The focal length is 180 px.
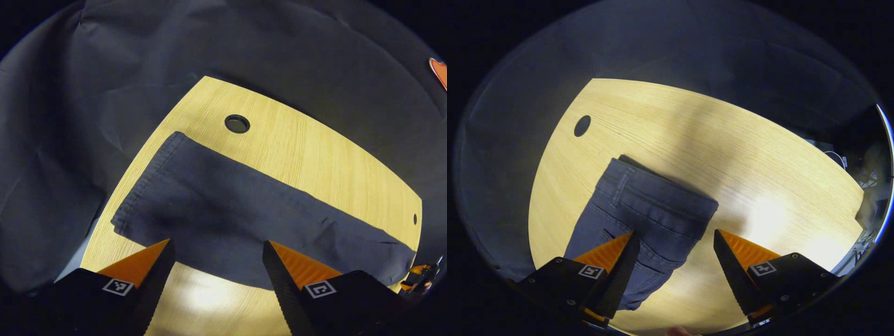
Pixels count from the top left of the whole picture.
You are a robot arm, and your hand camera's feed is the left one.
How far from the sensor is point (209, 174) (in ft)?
0.929

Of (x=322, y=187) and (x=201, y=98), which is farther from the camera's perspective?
(x=201, y=98)

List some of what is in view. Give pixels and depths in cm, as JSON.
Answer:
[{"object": "cuffs", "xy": [144, 183], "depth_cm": 25.3}, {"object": "jeans", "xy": [226, 213], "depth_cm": 25.9}, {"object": "desk", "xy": [308, 158], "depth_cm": 34.4}]

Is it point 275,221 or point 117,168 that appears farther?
point 117,168

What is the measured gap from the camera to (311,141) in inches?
14.60

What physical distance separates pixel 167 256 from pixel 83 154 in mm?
648

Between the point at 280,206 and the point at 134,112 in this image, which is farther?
the point at 134,112

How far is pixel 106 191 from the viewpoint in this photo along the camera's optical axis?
75.8cm

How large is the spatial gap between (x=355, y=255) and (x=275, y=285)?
0.992 feet

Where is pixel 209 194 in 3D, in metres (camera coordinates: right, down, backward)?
(-0.021, 0.047, -0.268)

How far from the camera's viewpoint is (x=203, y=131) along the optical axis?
328 millimetres

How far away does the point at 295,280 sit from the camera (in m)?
0.075

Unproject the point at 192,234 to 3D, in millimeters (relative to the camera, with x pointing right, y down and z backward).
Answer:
(-44, 109, -234)

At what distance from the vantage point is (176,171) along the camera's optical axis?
0.896 ft

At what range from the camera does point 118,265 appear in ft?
0.273

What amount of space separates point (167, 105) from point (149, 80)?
12.0 cm

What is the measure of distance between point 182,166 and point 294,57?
343mm

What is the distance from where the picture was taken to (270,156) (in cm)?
32.7
